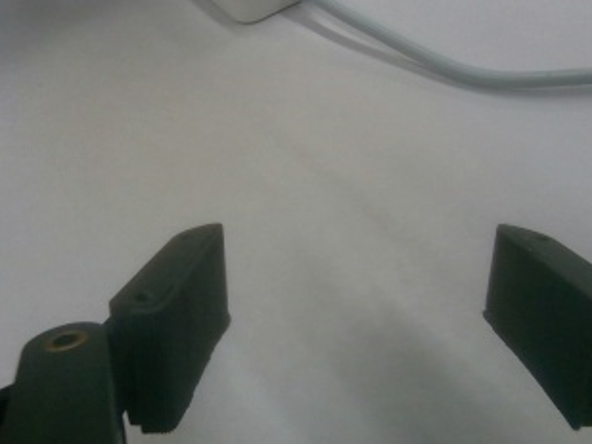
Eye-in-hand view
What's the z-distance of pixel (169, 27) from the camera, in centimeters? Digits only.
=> 24.8
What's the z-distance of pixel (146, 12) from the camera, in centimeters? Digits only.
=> 26.0
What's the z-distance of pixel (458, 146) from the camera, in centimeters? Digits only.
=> 17.4
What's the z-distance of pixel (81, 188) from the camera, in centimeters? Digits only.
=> 19.1
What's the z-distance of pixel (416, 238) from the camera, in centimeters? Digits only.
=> 15.5
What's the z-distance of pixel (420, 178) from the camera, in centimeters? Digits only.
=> 16.9
